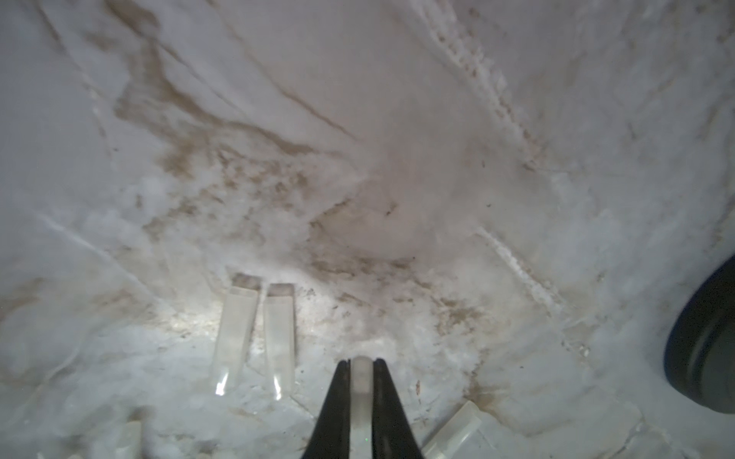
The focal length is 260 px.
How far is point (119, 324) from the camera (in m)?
0.10
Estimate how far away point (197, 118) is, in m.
0.08
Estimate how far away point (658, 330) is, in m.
0.15
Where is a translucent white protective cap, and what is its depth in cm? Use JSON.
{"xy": [279, 300], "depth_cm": 10.6}
